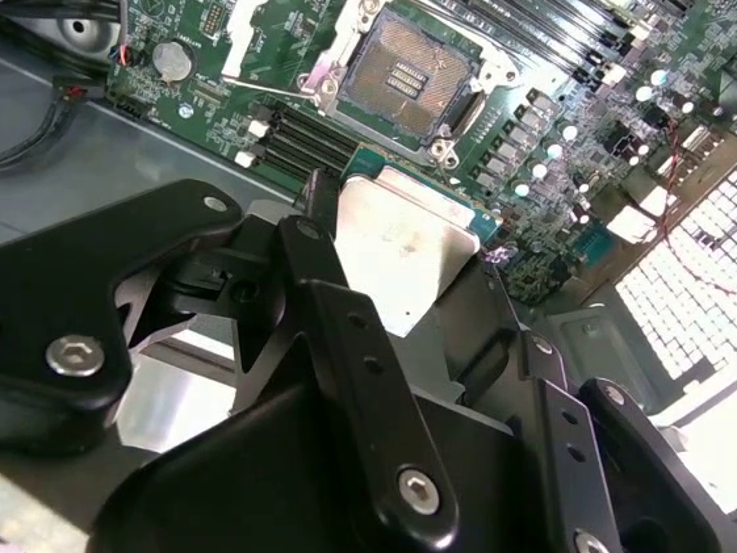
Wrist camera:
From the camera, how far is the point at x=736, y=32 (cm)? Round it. approximately 26 centimetres
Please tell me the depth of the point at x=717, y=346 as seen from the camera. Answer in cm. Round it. approximately 24 centimetres
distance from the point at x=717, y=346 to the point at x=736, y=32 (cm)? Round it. approximately 16 centimetres
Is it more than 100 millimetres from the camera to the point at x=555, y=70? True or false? true
